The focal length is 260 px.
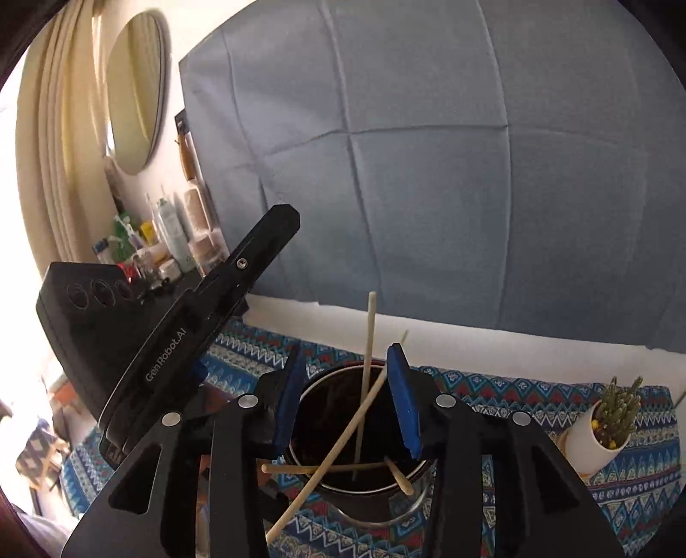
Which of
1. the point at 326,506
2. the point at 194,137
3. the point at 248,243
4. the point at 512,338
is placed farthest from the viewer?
the point at 194,137

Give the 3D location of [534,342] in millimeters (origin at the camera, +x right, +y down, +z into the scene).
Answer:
(314, 91, 338)

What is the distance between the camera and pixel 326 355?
1.382 ft

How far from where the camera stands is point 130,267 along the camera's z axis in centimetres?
70.4

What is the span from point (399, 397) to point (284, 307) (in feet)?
1.729

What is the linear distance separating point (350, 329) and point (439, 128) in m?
0.385

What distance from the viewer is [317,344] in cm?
45.0

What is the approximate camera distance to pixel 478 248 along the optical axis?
12.56 inches

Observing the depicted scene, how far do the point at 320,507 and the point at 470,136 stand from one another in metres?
0.457

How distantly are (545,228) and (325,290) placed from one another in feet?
1.294

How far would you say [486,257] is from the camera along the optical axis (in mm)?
319

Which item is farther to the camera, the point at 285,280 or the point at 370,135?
the point at 285,280

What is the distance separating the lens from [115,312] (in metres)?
0.118

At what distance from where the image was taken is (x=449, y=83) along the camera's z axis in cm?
22.0

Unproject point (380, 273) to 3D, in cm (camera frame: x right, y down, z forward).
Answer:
(6.2, -2.1, 42.3)

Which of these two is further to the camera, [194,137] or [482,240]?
[194,137]

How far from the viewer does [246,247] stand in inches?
4.72
